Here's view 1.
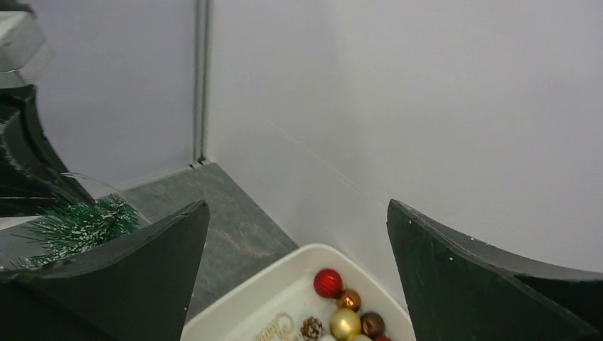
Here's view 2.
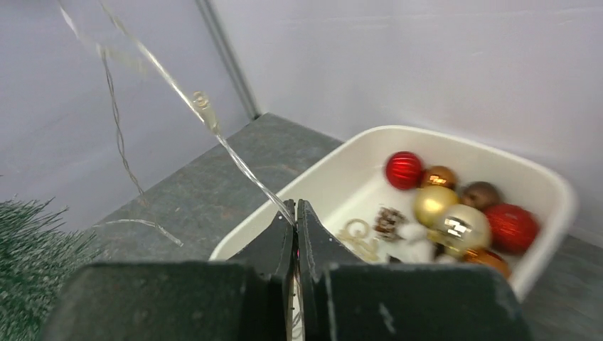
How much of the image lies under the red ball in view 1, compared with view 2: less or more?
Less.

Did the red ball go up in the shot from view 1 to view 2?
Yes.

